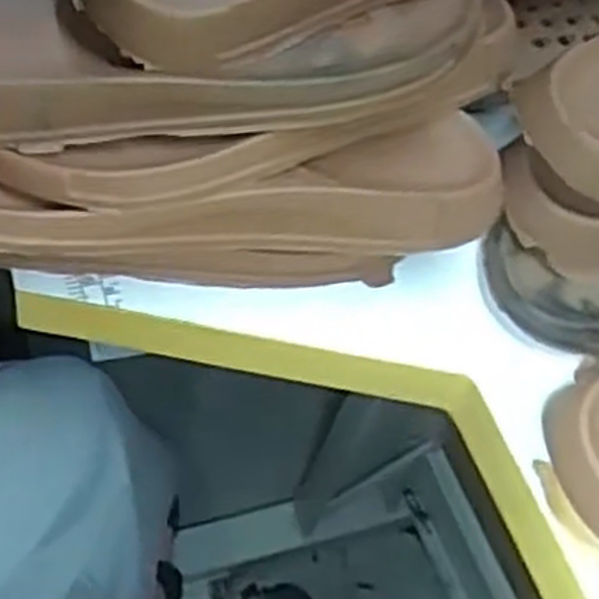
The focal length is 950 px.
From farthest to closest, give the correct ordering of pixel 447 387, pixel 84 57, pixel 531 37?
pixel 531 37 > pixel 447 387 > pixel 84 57

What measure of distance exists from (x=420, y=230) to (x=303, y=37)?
105 mm

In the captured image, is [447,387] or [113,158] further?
[447,387]

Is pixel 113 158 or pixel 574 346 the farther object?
pixel 574 346

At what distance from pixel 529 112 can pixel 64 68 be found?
0.765 ft

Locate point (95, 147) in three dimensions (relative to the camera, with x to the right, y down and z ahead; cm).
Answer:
(-8.8, -6.5, 40.0)

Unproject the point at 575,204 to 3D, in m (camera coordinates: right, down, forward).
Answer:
(0.133, -0.048, 0.489)

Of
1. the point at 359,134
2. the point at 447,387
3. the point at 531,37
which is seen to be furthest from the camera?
the point at 531,37

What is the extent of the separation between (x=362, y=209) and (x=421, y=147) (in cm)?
5.8

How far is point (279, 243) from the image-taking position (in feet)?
1.472

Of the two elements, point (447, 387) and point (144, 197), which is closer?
point (144, 197)

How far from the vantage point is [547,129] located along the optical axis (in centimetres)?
47.7

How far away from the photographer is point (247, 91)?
0.399 metres

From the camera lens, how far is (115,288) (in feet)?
1.549

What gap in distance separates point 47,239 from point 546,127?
247 millimetres

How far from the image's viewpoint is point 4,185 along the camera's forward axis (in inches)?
15.50

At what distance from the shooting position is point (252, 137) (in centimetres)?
41.6

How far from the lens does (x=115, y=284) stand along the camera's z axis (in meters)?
0.472

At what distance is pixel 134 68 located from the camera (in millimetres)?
393

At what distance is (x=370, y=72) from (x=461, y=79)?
0.077 meters

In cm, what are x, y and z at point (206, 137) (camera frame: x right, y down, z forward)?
(-4.0, -7.0, 40.9)

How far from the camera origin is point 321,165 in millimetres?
445

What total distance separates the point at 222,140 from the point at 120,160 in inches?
1.81
